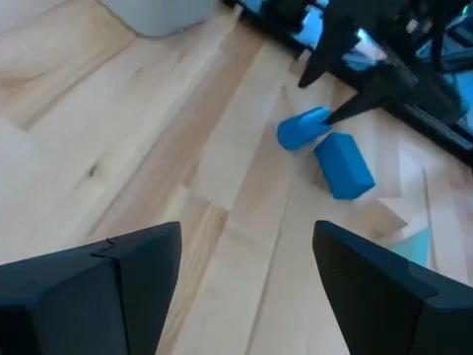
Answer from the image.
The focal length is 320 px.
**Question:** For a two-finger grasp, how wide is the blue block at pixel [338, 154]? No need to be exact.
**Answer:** Close to 4 cm.

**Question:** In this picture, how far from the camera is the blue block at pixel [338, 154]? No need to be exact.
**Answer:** About 31 cm.

